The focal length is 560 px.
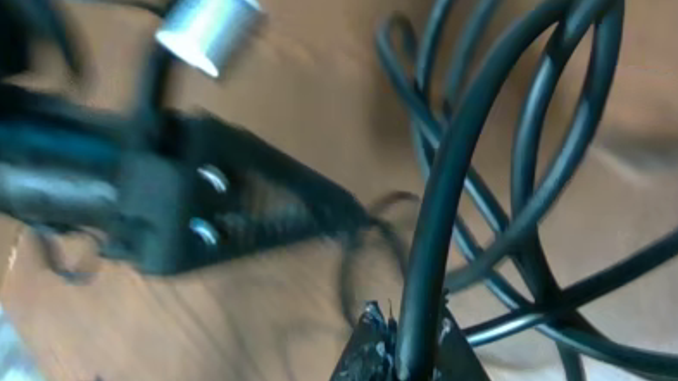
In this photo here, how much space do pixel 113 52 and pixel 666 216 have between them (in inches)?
29.38

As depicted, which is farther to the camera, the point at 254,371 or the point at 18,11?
the point at 254,371

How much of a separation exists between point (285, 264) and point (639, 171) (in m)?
0.280

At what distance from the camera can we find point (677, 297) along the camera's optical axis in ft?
0.865

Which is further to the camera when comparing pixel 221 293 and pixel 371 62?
pixel 221 293

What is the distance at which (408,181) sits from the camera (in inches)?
15.54

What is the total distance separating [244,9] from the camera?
249 millimetres

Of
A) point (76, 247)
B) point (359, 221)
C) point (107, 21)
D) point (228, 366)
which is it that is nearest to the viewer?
point (359, 221)

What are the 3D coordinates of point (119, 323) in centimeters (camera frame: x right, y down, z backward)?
(-23.0, 13.9, -62.7)

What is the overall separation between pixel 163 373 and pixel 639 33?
493 mm

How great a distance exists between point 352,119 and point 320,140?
37 mm

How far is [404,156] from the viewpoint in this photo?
0.402 m

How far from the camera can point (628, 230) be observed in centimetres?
28.5

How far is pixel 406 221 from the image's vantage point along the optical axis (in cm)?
38.9

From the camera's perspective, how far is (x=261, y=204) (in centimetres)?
22.7

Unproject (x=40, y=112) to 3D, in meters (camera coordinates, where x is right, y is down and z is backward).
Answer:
(-0.125, -0.033, -0.246)

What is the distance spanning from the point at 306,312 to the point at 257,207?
228 millimetres

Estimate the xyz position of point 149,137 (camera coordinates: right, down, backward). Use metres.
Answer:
(-0.074, -0.022, -0.229)

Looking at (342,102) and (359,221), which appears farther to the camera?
(342,102)

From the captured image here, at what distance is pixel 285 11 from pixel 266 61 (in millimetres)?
53

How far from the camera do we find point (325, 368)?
0.414 metres

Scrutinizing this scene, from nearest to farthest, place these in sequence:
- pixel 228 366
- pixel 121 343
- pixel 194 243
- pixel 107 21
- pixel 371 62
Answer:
pixel 194 243, pixel 371 62, pixel 228 366, pixel 121 343, pixel 107 21

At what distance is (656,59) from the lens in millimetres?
290
